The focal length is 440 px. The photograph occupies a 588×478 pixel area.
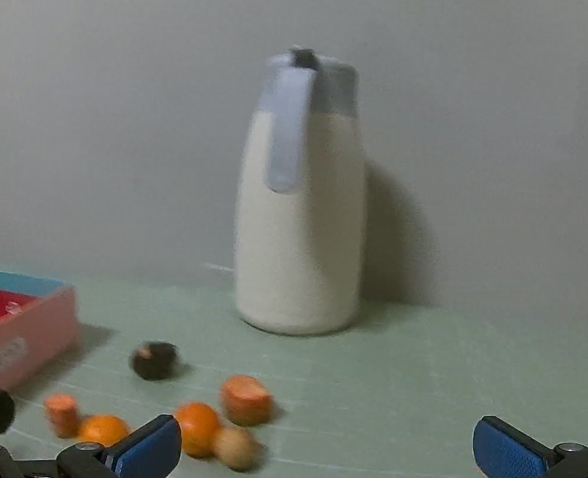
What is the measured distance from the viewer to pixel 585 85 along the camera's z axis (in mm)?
453

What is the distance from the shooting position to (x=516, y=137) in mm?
487

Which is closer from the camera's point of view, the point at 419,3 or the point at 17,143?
the point at 419,3

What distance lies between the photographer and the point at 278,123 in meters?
0.350

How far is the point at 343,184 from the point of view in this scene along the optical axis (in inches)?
15.94

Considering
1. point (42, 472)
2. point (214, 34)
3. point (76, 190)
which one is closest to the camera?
point (42, 472)

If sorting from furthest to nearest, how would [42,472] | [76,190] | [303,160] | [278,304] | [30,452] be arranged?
[76,190]
[278,304]
[303,160]
[30,452]
[42,472]

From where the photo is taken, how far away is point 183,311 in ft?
1.574

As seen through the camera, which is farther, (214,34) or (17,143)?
(17,143)

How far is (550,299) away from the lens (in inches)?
19.87

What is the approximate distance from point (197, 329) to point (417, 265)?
0.910 feet

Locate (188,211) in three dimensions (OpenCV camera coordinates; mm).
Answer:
(-143, -40, 598)

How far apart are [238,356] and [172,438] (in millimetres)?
267

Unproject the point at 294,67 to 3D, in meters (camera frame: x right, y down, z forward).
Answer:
(-0.001, -0.151, 0.372)

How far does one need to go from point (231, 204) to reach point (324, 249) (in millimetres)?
215

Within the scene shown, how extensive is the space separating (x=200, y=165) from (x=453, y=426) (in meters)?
0.448

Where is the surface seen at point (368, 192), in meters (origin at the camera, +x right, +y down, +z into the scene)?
(0.090, -0.058, 0.539)

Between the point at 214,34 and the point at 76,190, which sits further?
the point at 76,190

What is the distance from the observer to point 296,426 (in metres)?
0.281

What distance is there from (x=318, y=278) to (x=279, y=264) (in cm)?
3.8

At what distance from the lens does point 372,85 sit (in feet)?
1.701

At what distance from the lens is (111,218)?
0.628 m

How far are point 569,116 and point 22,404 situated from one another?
0.642 m
